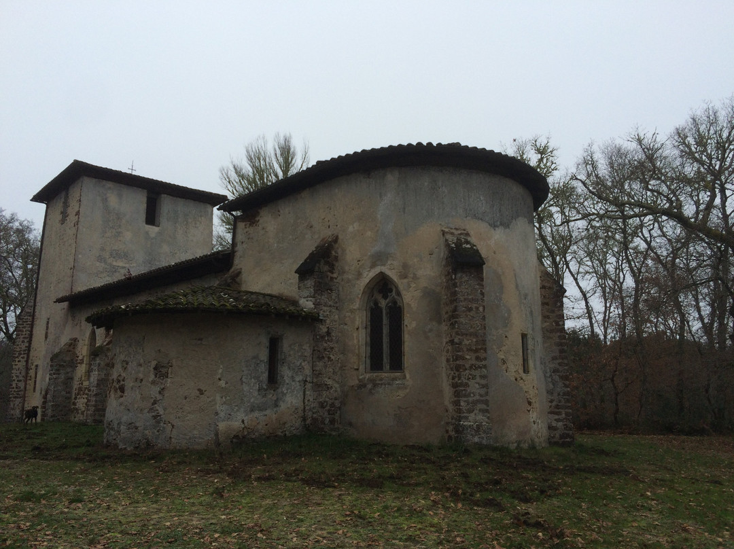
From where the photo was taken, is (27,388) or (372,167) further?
(27,388)

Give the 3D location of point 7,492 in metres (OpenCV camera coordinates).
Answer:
(-4.93, 2.98, 7.59)

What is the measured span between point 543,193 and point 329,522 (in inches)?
414

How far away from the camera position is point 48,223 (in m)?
25.1

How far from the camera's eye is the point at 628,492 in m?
8.32

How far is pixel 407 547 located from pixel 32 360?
2305 centimetres

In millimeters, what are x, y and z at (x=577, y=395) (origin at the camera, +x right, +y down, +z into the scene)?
(8665, 4997, 22828)

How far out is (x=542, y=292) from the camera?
13953 millimetres

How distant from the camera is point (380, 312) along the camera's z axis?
1239 cm

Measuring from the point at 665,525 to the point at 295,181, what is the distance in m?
10.4

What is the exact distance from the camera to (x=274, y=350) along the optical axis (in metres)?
11.8

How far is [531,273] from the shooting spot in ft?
43.6

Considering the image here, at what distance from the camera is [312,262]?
12.4m

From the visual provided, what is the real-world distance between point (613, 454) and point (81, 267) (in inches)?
774

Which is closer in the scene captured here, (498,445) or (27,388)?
(498,445)

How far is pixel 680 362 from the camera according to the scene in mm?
20516

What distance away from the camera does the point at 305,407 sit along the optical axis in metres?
11.9

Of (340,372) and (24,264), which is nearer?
(340,372)

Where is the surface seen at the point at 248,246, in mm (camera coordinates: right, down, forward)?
(-3252, -755, 15195)

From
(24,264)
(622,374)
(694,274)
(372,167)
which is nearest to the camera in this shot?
(372,167)

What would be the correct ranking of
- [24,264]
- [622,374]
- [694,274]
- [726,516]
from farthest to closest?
[24,264] → [622,374] → [694,274] → [726,516]

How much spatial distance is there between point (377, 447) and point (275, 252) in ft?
19.1

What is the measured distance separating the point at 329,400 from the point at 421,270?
345 centimetres
